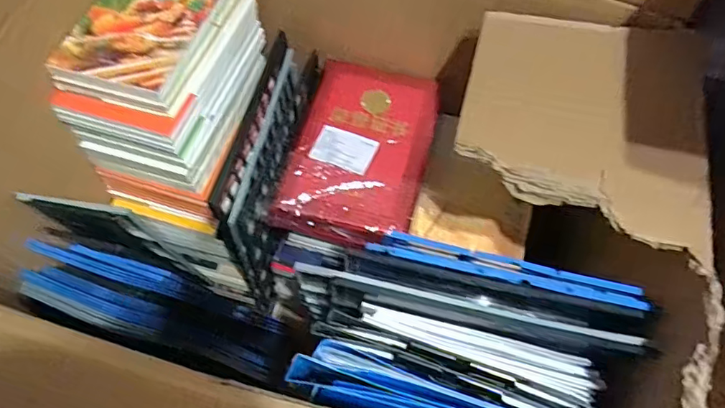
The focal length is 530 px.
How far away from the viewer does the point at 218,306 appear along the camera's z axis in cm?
69.2

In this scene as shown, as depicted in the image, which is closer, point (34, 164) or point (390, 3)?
point (34, 164)

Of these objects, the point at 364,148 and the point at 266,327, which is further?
the point at 266,327

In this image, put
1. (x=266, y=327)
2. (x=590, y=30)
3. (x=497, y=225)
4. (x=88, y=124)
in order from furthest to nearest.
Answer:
(x=266, y=327), (x=497, y=225), (x=88, y=124), (x=590, y=30)

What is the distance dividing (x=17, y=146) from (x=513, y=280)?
499 millimetres

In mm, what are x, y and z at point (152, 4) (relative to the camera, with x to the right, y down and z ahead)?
(-222, -210, 563)

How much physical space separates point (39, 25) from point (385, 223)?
0.39 m

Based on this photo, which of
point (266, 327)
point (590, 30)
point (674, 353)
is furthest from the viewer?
point (266, 327)

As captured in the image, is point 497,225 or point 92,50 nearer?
point 92,50

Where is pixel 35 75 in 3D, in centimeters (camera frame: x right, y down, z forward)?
(-32.6, -12.8, 53.1)

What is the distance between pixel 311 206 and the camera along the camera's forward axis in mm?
589

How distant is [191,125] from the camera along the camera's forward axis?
0.56 m

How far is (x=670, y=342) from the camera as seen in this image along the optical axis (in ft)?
1.33

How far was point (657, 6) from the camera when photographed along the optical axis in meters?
0.50

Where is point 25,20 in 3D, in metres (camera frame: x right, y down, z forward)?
(-0.312, -0.170, 0.493)

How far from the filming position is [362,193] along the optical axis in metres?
0.59

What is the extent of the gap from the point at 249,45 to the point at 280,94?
0.07 m

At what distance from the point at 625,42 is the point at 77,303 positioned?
63.9cm

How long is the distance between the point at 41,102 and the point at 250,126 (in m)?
0.21

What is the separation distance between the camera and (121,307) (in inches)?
24.75

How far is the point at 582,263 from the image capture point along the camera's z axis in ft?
2.24

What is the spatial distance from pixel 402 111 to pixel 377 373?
0.33m

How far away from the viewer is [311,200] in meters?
0.59
